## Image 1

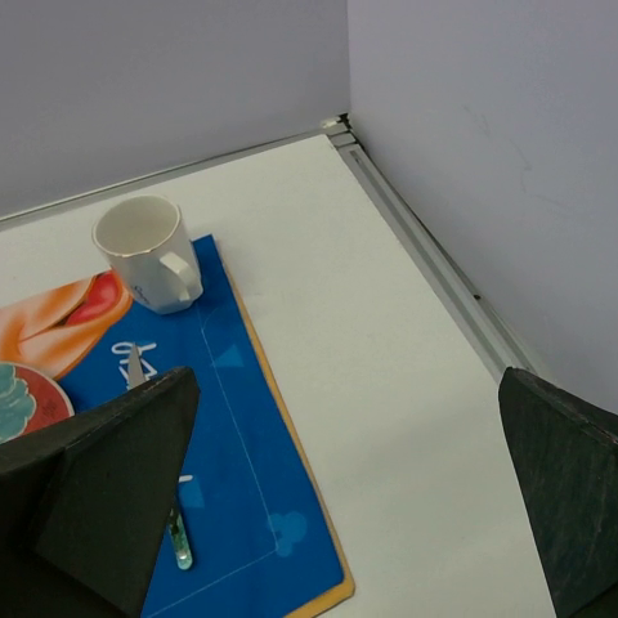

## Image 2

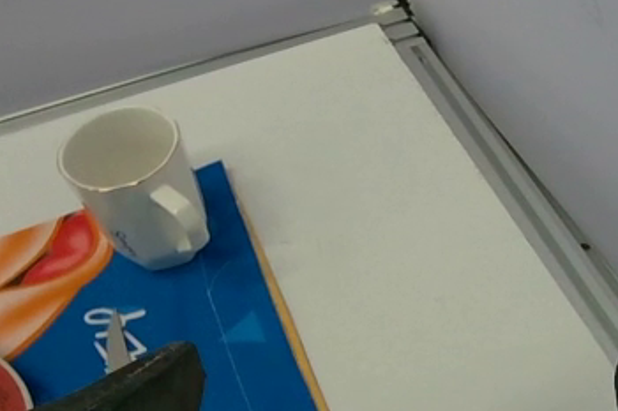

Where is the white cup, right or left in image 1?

left

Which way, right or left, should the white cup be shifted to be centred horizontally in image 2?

right

